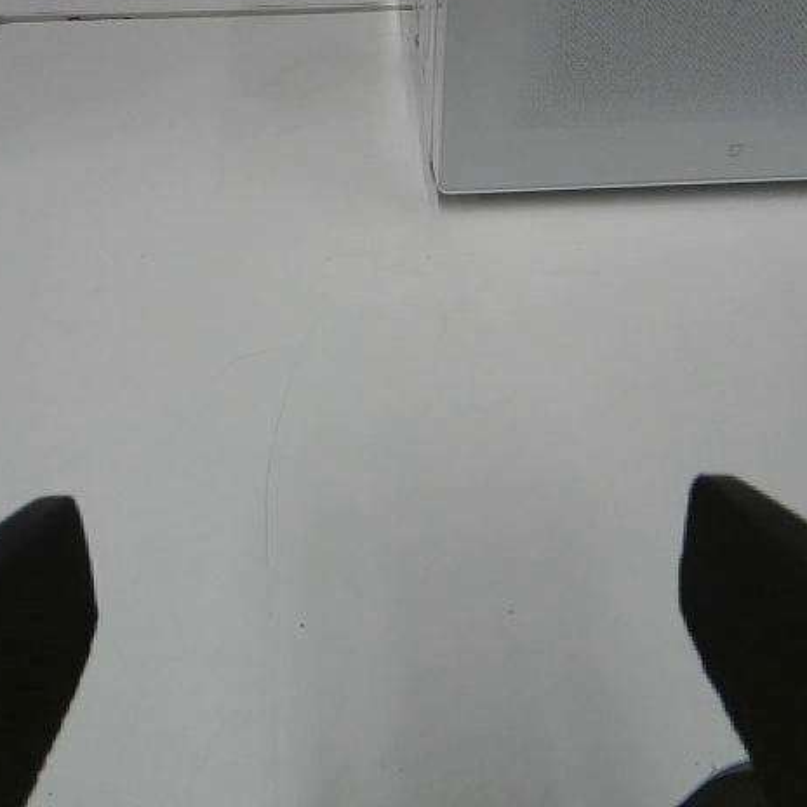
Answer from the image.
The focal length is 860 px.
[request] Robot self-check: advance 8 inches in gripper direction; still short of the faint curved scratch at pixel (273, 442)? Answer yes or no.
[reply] Yes
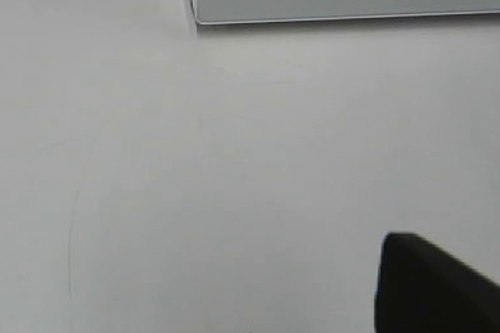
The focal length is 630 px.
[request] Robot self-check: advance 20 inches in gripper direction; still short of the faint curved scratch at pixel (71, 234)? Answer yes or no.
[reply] No
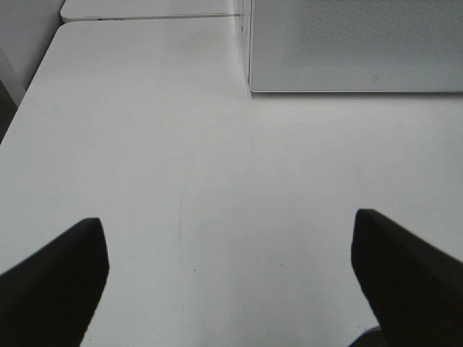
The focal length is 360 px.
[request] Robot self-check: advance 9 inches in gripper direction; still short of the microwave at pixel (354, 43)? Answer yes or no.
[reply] Yes
